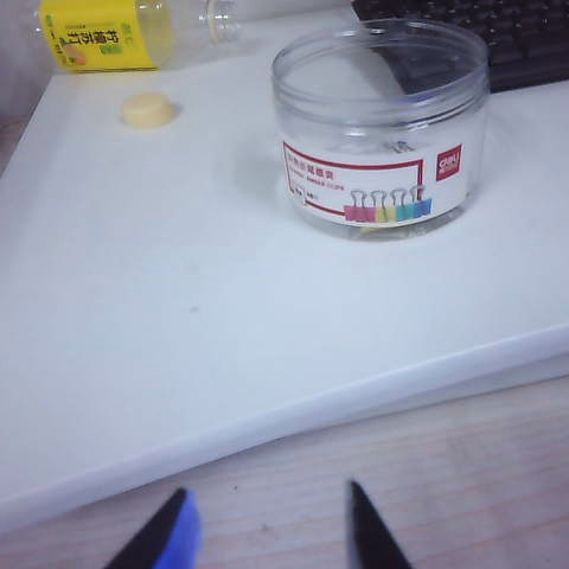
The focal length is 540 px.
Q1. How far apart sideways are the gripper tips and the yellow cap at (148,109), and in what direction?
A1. 11.2 cm to the left

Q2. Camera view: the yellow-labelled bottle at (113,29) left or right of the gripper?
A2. left

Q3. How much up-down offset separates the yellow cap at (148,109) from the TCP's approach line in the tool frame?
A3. 0.6 cm up

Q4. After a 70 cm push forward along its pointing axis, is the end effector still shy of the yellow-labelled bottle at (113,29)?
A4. no

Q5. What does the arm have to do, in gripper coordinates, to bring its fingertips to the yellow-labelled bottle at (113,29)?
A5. 16.0 cm to the left; 5.0 cm up; 40.4 cm forward

